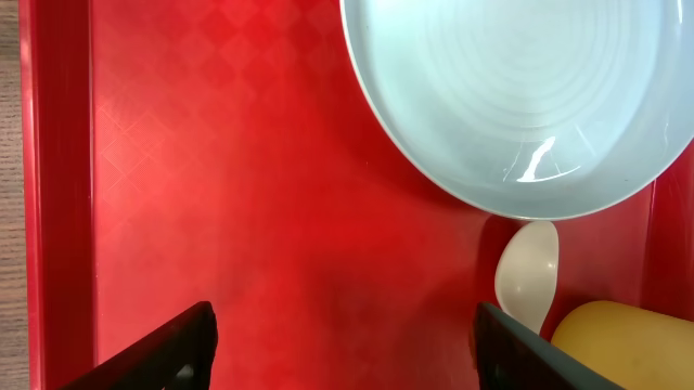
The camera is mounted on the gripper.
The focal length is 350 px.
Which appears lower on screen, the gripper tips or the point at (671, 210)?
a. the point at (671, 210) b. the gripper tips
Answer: b. the gripper tips
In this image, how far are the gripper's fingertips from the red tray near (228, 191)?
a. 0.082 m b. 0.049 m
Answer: a. 0.082 m
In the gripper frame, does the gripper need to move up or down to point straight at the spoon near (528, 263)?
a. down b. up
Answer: a. down
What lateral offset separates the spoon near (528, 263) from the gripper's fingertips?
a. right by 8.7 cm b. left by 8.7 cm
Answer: a. right by 8.7 cm
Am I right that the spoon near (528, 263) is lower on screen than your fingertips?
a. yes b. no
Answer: b. no
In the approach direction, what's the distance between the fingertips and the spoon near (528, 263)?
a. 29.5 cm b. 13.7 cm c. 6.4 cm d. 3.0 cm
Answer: c. 6.4 cm
